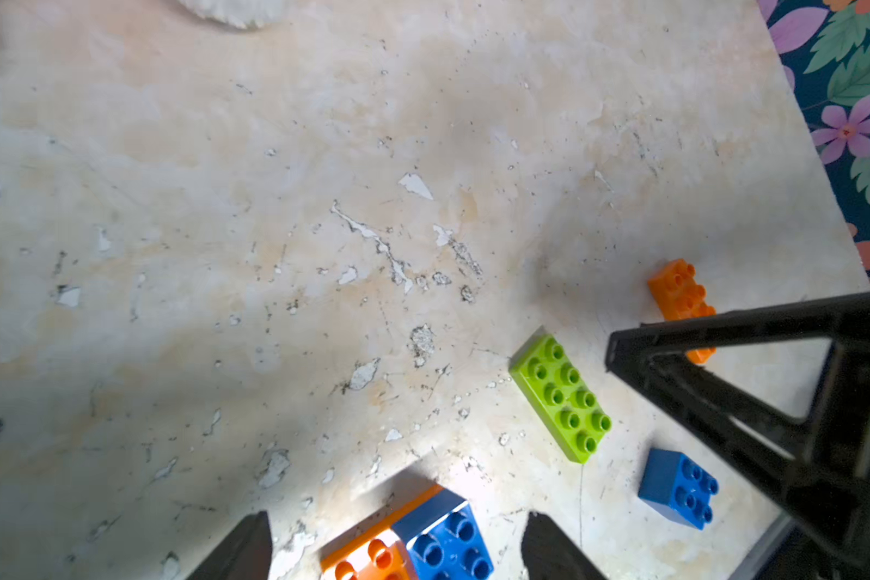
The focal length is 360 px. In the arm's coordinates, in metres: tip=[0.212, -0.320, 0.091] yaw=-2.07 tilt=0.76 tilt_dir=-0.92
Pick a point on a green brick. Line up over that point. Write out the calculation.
Green brick: at (559, 398)
Going straight down, the gripper lands at: (341, 480)
Gap right in the picture ≈ 0.118 m
Gap up in the picture ≈ 0.035 m
Picture right, in the arm's axes = (cos(yaw), sin(yaw)) = (cos(-2.07), sin(-2.07)) = (-0.479, -0.878)
Picture up, in the arm's axes = (-sin(yaw), cos(yaw)) = (0.878, -0.479)
Move = gap right * picture right + gap up * picture up = 0.118 * (-0.479, -0.878) + 0.035 * (0.878, -0.479) = (-0.026, -0.120) m
Goal = tip + move = (0.212, -0.320) + (-0.026, -0.120) = (0.186, -0.440) m
Length of the move = sqrt((-0.026)^2 + (-0.120)^2) = 0.123 m
Lined up before the move (within 0.02 m)? 0.123 >= 0.02, so no
